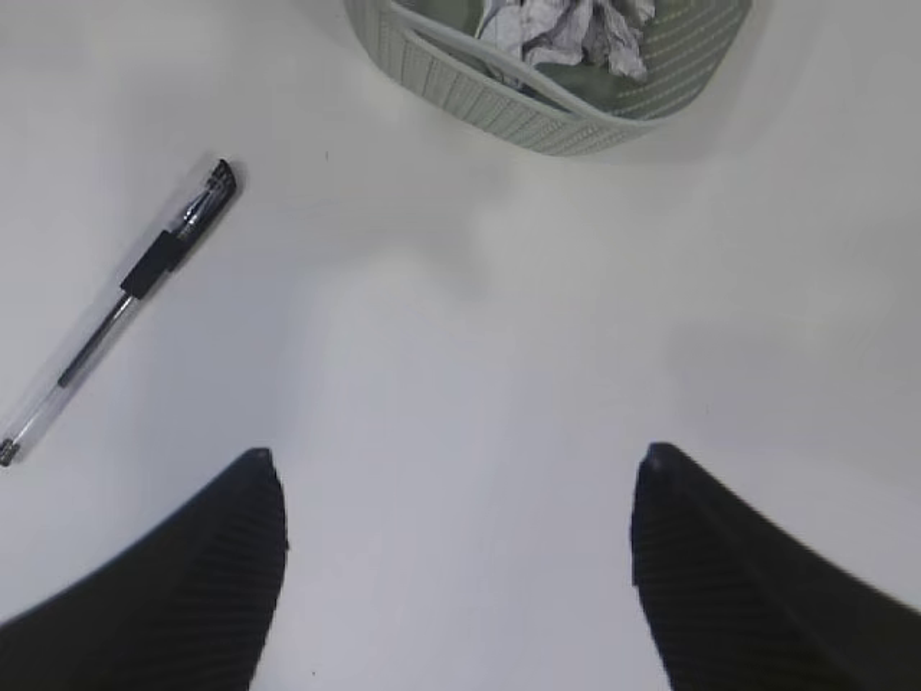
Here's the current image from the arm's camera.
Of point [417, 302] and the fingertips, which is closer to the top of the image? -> Point [417, 302] is nearer the top of the image than the fingertips.
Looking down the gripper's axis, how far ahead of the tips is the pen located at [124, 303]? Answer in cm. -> 17.6 cm along the approach axis.
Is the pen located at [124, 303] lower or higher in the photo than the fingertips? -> The pen located at [124, 303] is higher in the photo.
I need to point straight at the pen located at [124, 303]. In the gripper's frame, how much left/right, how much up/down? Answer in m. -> Move 0.135 m left and 0.044 m down.
